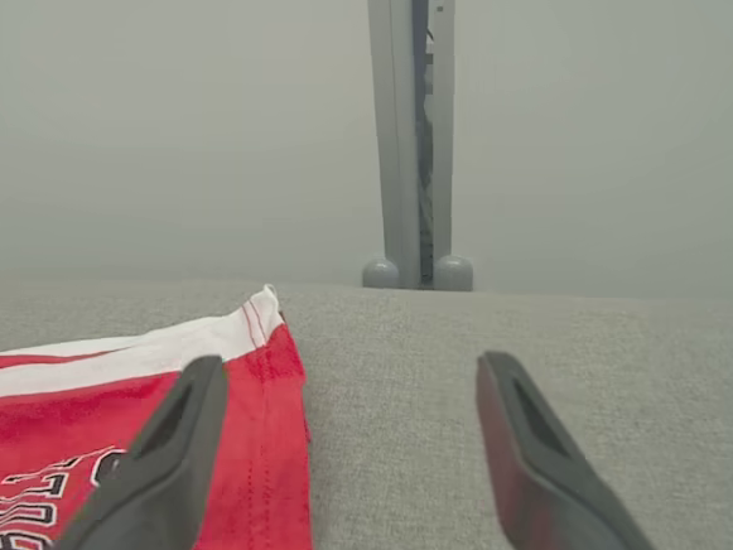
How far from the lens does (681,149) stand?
21.53 inches

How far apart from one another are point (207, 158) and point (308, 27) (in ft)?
0.54

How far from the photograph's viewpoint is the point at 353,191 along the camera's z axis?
0.62 meters

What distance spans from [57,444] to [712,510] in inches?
8.72

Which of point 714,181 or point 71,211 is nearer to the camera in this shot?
point 714,181

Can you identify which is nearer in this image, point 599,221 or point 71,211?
point 599,221

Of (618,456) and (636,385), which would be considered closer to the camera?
(618,456)

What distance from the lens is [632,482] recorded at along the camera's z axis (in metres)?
0.20

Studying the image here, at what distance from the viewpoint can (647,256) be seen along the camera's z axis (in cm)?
59.5

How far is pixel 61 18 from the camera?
58.7 centimetres

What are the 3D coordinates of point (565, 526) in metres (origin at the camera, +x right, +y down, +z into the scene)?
(0.024, 0.030, 0.074)

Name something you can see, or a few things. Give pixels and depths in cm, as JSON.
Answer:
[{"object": "pale upright post", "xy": [413, 40], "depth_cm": 55.4}]

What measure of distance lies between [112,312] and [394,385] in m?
0.17

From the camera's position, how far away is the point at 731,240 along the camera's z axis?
1.877 ft

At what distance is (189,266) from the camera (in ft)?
2.25

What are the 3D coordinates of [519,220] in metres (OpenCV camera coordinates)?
(0.145, -0.052, 0.608)

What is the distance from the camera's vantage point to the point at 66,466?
203mm

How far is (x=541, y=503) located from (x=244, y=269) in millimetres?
616
